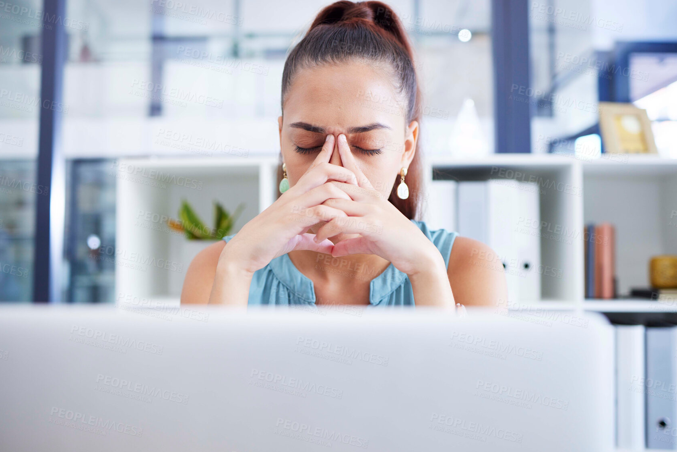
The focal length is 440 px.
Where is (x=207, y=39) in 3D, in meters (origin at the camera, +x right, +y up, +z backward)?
(-0.80, 1.14, -2.71)

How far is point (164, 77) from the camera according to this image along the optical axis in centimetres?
273

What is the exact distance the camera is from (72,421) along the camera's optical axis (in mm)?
266

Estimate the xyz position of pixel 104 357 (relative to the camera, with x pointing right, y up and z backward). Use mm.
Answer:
(-139, -78, -262)

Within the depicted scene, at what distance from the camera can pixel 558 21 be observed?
218 cm

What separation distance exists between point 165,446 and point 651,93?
2.49 metres

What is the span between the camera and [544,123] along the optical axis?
2155 millimetres

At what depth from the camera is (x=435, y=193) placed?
1.66m

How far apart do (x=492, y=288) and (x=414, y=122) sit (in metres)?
0.49

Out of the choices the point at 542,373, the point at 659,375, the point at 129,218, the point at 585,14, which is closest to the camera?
the point at 542,373

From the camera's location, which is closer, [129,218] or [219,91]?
[129,218]

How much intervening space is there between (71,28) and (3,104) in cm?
79

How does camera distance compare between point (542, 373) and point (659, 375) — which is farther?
point (659, 375)

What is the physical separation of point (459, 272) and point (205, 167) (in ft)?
3.71

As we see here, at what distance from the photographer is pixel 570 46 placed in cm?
220

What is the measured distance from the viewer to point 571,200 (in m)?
1.63

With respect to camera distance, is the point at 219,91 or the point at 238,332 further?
the point at 219,91

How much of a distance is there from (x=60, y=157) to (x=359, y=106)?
6.27ft

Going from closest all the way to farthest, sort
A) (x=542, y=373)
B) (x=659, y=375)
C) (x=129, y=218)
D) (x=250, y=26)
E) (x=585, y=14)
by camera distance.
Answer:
(x=542, y=373) → (x=659, y=375) → (x=129, y=218) → (x=585, y=14) → (x=250, y=26)

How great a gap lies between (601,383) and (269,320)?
0.66 ft

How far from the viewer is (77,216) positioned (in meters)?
2.74

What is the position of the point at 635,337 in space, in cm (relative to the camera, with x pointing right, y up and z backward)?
(103, -39, -154)

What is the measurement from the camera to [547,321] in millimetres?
260
